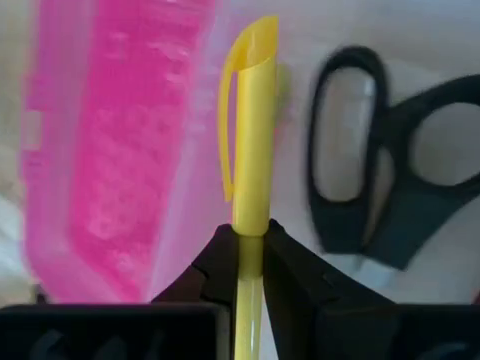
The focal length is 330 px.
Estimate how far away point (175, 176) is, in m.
0.178
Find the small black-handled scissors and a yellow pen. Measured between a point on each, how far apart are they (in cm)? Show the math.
Small black-handled scissors: at (422, 203), depth ≈ 10.1 cm
Yellow pen: at (251, 60), depth ≈ 8.6 cm
Offset across the image ≈ 6.8 cm
Depth offset = 10.1 - 8.6 = 1.5 cm
Straight-line distance = sqrt(offset across the image^2 + depth offset^2) = sqrt(6.8^2 + 1.5^2) = 7.0 cm
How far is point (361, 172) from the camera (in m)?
0.117
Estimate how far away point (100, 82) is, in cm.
20.4
